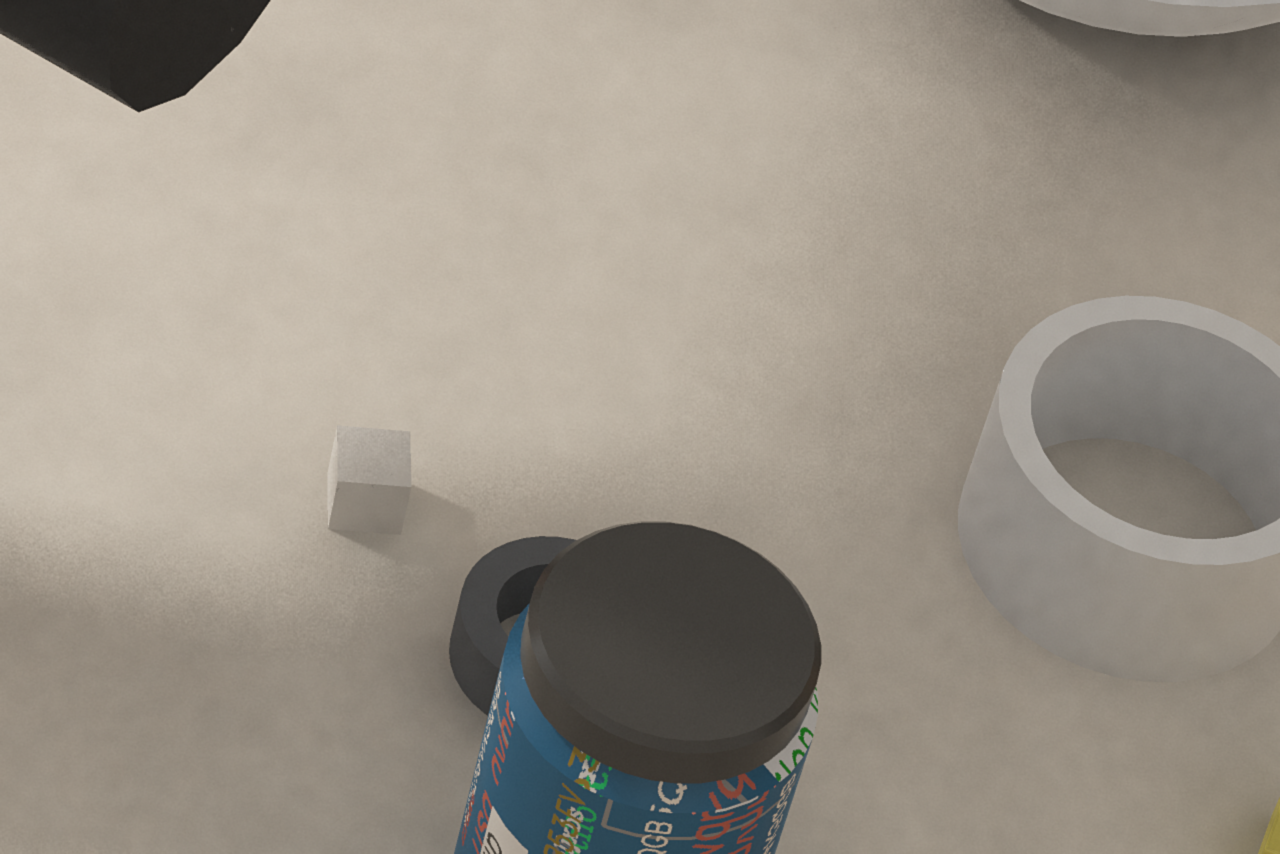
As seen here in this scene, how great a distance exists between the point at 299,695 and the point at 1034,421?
22.0 cm

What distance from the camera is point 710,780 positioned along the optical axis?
1.141 meters

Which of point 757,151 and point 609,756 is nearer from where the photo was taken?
point 609,756

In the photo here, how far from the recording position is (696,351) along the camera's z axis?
1386mm

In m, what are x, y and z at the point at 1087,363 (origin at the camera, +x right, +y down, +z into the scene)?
(0.119, -0.017, 1.363)

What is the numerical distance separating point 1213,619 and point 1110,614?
2.7 centimetres

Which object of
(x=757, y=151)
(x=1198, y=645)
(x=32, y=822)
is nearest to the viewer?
(x=32, y=822)

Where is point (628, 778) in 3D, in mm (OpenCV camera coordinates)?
(-3, 78, 1142)

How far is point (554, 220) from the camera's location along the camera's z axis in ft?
4.623

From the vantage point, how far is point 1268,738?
1.330 meters

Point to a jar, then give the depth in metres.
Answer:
[648, 702], 1.137 metres

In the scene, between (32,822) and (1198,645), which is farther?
(1198,645)

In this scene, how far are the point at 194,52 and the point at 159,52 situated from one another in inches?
0.82

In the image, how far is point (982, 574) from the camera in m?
1.344

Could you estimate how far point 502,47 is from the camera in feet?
4.760

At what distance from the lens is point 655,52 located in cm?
146.1

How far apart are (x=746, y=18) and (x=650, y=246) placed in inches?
3.94

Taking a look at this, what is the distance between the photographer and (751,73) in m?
1.462
